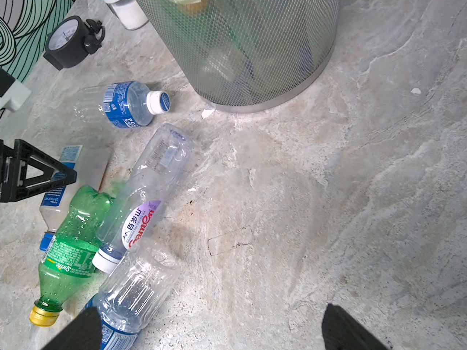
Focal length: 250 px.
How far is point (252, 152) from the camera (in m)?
0.310
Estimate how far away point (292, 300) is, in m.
0.236
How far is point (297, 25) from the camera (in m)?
0.230
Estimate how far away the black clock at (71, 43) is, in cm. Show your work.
Actual size: about 13.7 cm
Edges: (51, 64), (95, 20)
Size in pixels = sqrt((95 - 51)^2 + (64 - 20)^2) = 62 px
Distance from the camera = focal length * actual size / size in pixels = 250 * 13.7 / 62 = 55.2 cm
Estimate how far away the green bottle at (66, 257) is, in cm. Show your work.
Actual size: about 5.9 cm
Edges: (48, 247), (93, 271)
Size in pixels = sqrt((93 - 48)^2 + (271 - 247)^2) = 51 px
Distance from the camera = focal length * actual size / size in pixels = 250 * 5.9 / 51 = 28.9 cm
